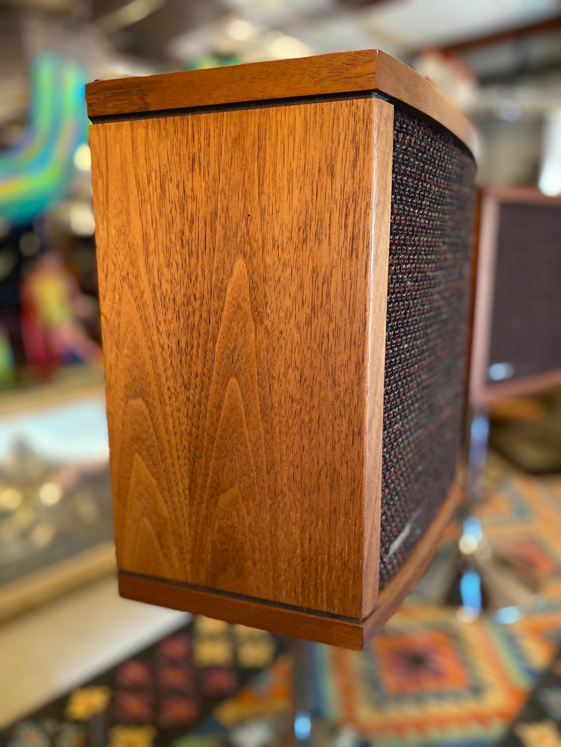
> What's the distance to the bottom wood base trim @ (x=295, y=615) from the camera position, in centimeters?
46.8 cm.
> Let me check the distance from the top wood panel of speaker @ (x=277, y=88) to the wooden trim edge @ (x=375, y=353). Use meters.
I get 0.148 m.
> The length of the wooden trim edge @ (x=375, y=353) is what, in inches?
10.8 in.
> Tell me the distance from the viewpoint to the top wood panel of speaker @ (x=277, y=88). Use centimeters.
Estimated at 41.4 cm.
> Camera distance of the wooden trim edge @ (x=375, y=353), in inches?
About 16.8 in.
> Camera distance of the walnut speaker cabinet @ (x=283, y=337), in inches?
Maybe 17.2 in.
